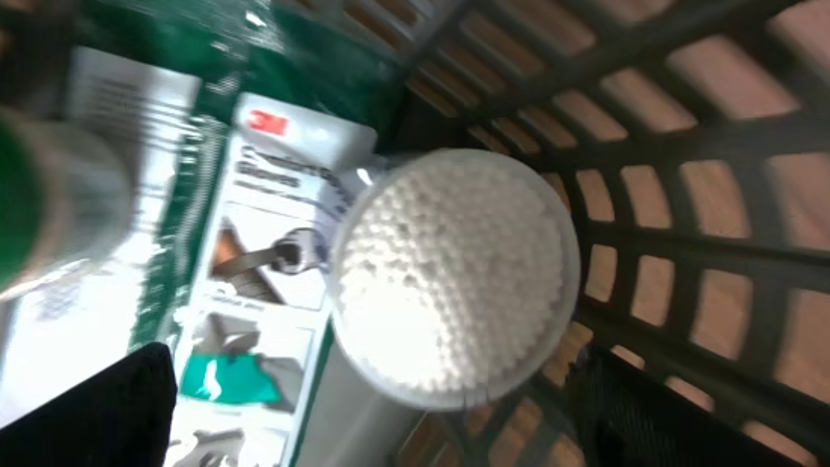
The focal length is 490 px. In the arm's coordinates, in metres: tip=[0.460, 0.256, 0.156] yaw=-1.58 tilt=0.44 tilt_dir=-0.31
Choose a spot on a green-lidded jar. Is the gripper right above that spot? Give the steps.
Green-lidded jar: at (8, 186)
Going straight down, the gripper lands at: (343, 303)
Gap right in the image ≈ -0.093 m
Gap up in the image ≈ 0.034 m
Image right, in the arm's axes = (cos(yaw), sin(yaw)) = (cos(-1.58), sin(-1.58)) = (-0.009, -1.000)
Image up, in the arm's axes = (-sin(yaw), cos(yaw)) = (1.000, -0.009)
Move = gap right × image right + gap up × image up = -0.093 × (-0.009, -1.000) + 0.034 × (1.000, -0.009) = (0.035, 0.093) m
Goal = tip + move = (0.460, 0.256) + (0.035, 0.093) = (0.495, 0.349) m
Length of the move = √(0.035² + 0.093²) = 0.099 m
Lined up (within 0.02 m)? 0.099 ≥ 0.02, so no
